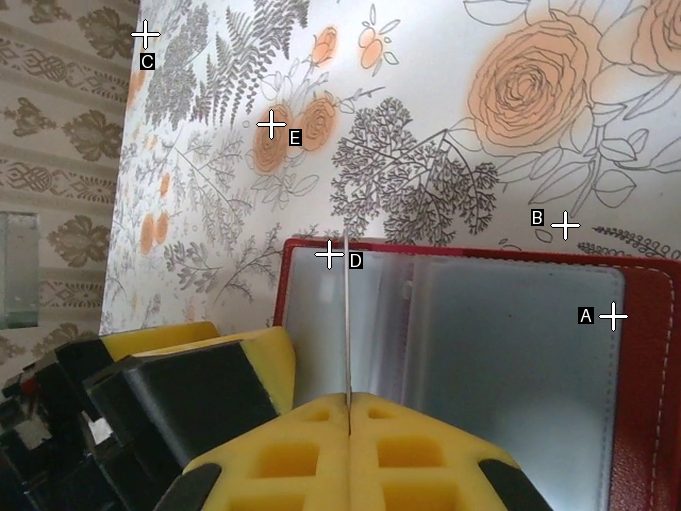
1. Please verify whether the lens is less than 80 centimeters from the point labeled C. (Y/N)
Y
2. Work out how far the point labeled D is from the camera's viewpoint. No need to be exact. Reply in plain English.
The point labeled D sits about 17 centimeters away.
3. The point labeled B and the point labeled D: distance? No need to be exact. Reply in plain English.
roughly 9 centimeters
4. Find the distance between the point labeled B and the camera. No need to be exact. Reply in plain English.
Close to 11 centimeters.
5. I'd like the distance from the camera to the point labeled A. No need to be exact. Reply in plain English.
Depth: 10 centimeters.
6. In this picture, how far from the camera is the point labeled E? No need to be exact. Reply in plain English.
Depth: 24 centimeters.
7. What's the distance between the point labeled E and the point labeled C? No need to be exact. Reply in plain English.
35 centimeters or so.
